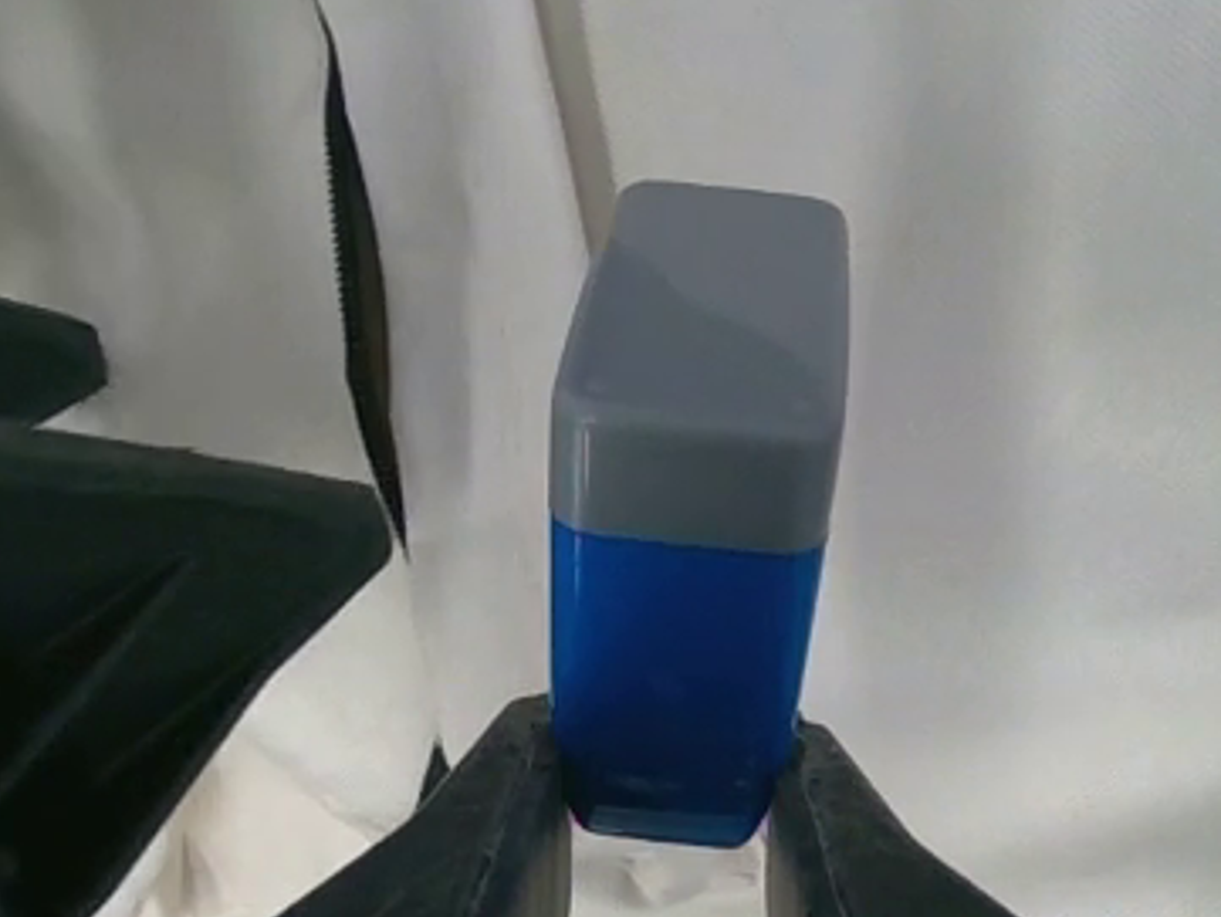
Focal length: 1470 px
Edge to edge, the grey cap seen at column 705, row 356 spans 1 in.
